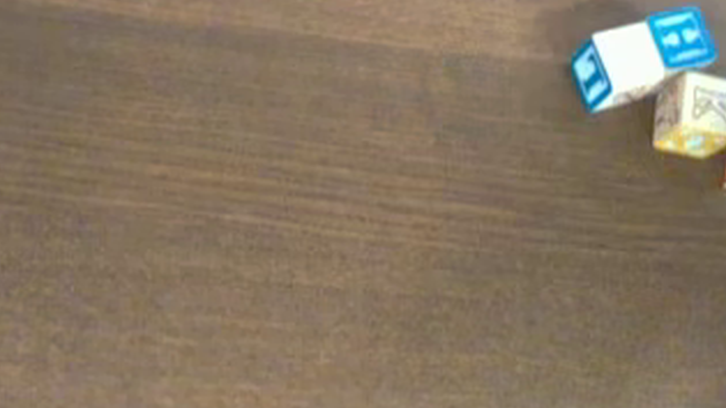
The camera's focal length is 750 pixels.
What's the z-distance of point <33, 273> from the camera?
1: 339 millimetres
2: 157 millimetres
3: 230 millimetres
1

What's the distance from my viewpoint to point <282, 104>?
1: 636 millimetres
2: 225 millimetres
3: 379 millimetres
3

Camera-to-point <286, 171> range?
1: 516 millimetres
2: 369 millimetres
2

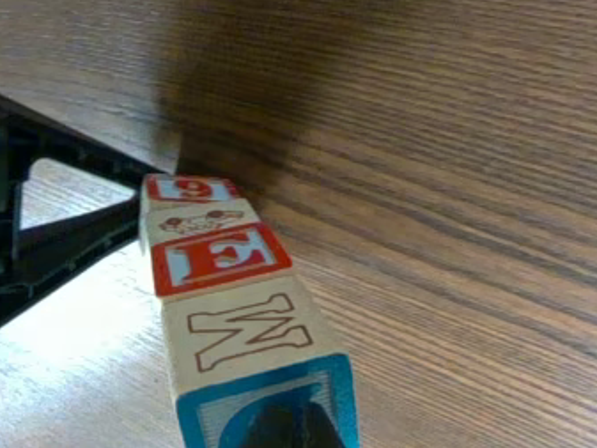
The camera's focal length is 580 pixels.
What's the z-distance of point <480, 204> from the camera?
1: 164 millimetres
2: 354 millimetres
1

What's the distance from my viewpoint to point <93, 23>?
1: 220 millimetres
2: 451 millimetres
1

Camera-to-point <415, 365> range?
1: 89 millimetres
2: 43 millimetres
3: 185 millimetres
3

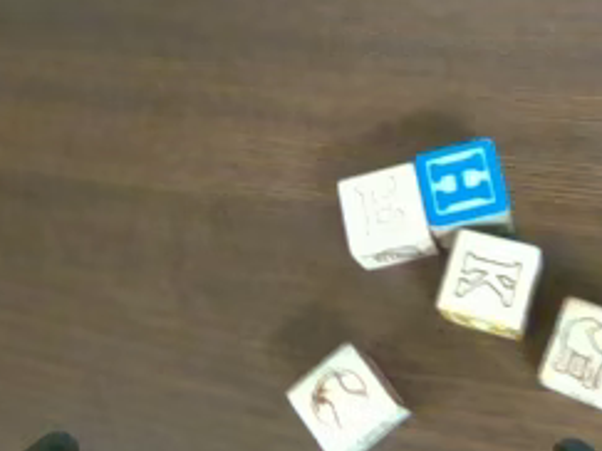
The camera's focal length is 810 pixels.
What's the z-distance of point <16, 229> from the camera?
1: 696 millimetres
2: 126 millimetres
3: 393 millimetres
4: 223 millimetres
3

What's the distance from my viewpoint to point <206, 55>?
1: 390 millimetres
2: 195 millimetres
1

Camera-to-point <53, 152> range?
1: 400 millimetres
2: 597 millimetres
1

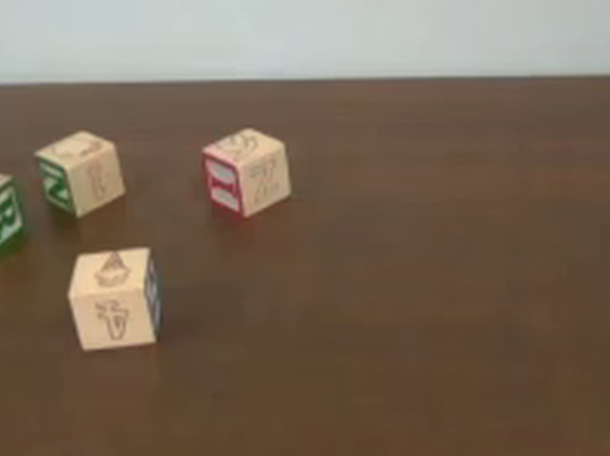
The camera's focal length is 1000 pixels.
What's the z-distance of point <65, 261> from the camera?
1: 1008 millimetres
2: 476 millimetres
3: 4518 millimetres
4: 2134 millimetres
2

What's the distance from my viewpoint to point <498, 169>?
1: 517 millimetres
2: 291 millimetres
1

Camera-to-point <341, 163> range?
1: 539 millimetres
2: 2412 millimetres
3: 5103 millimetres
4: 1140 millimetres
1

